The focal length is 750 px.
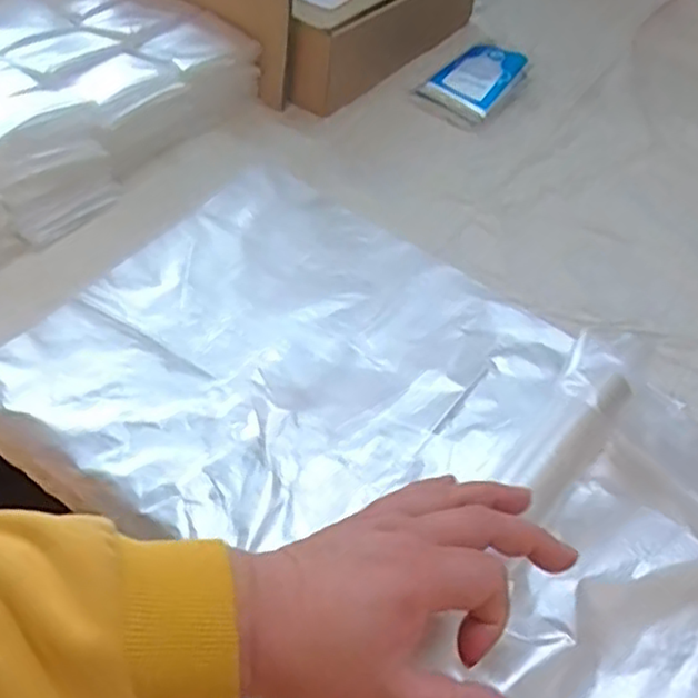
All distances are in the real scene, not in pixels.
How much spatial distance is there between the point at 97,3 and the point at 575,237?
449 mm

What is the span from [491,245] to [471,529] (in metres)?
0.291

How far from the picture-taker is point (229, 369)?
49.3 cm

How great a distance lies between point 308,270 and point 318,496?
0.599ft

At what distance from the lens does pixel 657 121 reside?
0.707 metres

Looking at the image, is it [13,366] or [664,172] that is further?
[664,172]

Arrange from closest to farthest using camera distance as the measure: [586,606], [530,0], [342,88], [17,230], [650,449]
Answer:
[586,606]
[650,449]
[17,230]
[342,88]
[530,0]

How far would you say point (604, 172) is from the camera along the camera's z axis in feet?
2.133

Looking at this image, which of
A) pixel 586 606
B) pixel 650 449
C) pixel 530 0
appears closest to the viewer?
pixel 586 606

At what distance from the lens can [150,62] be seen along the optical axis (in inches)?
23.61

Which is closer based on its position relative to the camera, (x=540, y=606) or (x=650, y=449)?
(x=540, y=606)

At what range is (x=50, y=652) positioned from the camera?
27.0cm

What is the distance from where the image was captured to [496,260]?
575 mm

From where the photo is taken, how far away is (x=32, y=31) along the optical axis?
606 mm

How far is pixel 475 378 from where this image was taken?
1.637ft

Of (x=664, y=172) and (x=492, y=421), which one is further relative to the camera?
(x=664, y=172)

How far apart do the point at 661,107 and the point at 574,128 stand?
109 mm

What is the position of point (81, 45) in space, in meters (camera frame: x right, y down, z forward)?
(-0.216, -0.246, 0.604)

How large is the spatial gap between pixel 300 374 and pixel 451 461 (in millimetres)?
112

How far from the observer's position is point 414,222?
1.913 ft

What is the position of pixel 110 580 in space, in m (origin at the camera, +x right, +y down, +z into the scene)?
(-0.094, 0.091, 0.294)

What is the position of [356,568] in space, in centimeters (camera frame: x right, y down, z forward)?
(0.3, 9.4, 32.0)

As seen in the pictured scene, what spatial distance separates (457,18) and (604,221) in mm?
289
